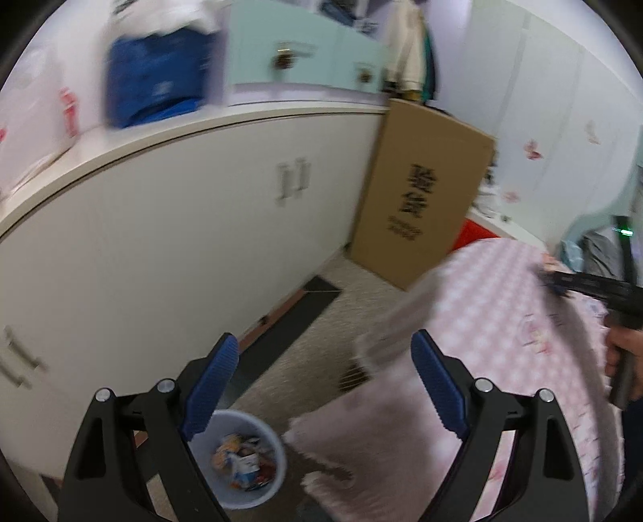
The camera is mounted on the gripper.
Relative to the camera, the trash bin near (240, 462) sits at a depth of 51.5 cm.
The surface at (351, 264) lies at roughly 127.2 cm from the camera.
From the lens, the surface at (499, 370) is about 15.5 cm away.
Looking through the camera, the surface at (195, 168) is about 36.9 cm away.
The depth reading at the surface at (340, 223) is 106.3 cm.
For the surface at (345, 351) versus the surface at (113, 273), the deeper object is the surface at (345, 351).
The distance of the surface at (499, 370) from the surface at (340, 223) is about 95.2 cm.
